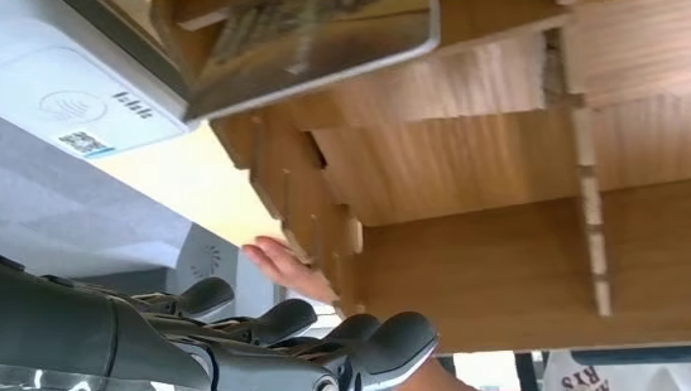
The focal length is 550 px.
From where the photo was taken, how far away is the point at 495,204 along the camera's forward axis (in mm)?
240

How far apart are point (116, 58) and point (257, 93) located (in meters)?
0.146

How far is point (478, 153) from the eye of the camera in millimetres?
220

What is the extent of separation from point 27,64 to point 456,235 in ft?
0.648

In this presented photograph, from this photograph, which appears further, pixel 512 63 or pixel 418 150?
pixel 418 150

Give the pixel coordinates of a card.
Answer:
(311,25)

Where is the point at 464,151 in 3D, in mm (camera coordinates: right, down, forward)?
(46, -17, 220)

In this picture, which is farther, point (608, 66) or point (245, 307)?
point (245, 307)

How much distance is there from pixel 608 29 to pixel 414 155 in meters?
0.083

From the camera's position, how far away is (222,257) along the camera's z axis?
1.407 meters

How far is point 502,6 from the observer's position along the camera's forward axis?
0.135 metres

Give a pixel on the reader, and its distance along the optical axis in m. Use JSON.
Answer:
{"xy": [52, 83], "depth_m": 0.228}

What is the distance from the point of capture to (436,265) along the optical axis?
241 mm

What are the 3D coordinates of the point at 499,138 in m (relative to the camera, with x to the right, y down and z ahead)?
(0.058, -0.022, 0.212)

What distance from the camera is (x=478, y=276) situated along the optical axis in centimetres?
23.3

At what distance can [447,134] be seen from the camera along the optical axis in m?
0.214

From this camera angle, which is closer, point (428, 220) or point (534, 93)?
point (534, 93)

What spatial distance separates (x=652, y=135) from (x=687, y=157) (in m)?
0.018

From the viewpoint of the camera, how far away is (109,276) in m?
3.423

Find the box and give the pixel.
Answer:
(575, 133)
